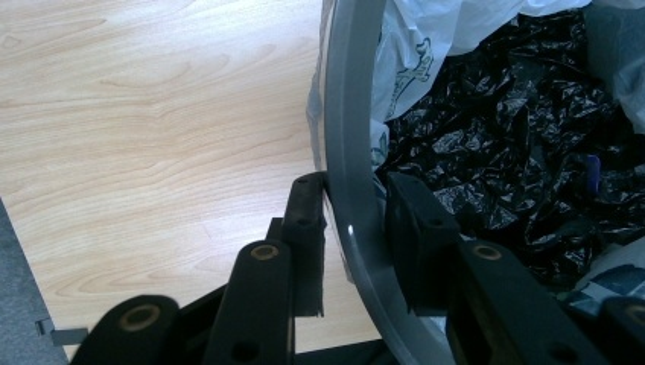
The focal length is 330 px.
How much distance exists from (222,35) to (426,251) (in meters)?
0.344

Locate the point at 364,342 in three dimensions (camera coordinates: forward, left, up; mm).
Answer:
(453, -58, -221)

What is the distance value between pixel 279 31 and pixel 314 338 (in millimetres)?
364

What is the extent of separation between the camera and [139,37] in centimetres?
34.4

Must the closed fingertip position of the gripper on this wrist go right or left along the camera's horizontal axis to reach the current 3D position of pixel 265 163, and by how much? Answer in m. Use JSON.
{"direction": "left", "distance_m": 0.074}

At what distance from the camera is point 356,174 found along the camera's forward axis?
90 millimetres

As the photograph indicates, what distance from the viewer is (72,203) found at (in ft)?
1.241

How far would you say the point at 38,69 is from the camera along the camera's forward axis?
0.350 m

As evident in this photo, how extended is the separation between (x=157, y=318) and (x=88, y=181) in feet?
1.308

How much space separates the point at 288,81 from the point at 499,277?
1.063ft

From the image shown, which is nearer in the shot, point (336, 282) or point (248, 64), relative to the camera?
point (248, 64)

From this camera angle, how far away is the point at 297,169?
1.218 ft

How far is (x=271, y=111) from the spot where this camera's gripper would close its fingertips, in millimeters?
268

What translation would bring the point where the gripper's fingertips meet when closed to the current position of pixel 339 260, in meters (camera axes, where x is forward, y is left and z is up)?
(0.283, -0.011, -0.087)

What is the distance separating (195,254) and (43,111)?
228mm

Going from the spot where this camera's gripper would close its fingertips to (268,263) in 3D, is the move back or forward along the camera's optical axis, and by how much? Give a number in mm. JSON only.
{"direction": "back", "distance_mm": 46}

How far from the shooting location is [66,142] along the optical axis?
1.196ft

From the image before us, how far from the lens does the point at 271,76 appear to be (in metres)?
0.351

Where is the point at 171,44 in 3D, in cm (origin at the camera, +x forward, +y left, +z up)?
(34.5, 15.9, 14.6)

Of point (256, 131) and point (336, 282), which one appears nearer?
point (256, 131)

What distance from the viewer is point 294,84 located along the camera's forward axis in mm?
354

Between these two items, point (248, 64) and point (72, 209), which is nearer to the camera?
point (248, 64)

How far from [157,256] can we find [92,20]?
266 mm

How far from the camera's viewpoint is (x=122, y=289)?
400 mm

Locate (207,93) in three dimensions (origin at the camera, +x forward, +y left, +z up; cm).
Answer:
(35.5, 12.3, 9.6)
